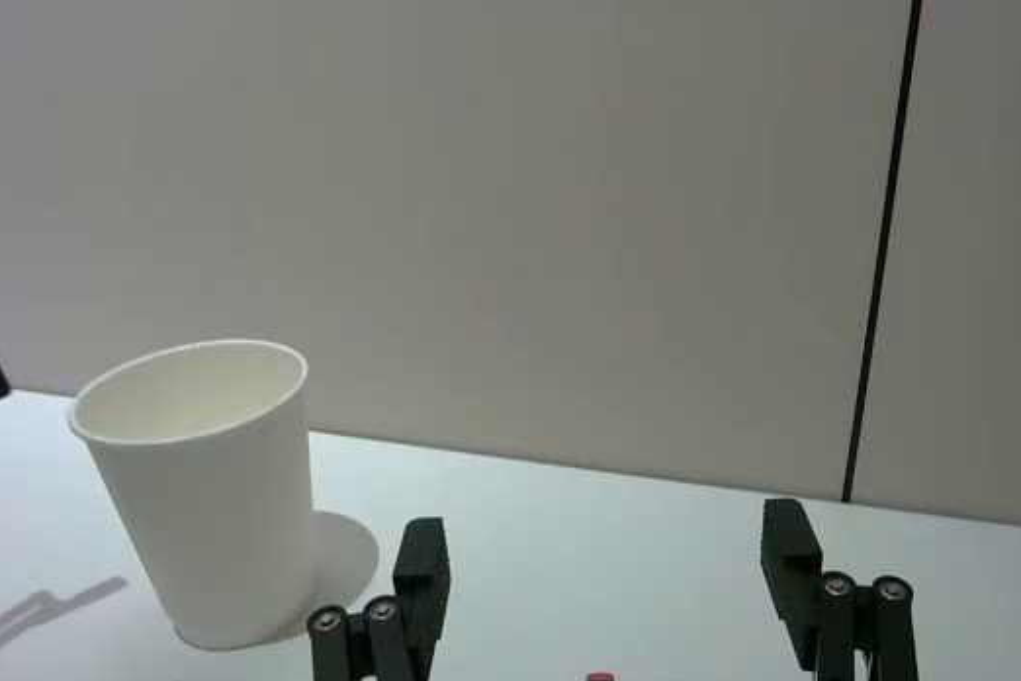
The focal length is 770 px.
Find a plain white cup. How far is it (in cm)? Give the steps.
Location: (220, 404)
Edges: (166, 351), (300, 613)
Size in pixels = √((300 - 166)² + (613 - 351)²) = 294 px
True size ≈ 13.0 cm
Distance = focal length × true size / size in pixels = 770 × 13.0 / 294 = 34.0 cm
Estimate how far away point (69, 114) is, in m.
0.443
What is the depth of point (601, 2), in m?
0.344
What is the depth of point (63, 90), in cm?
43.7
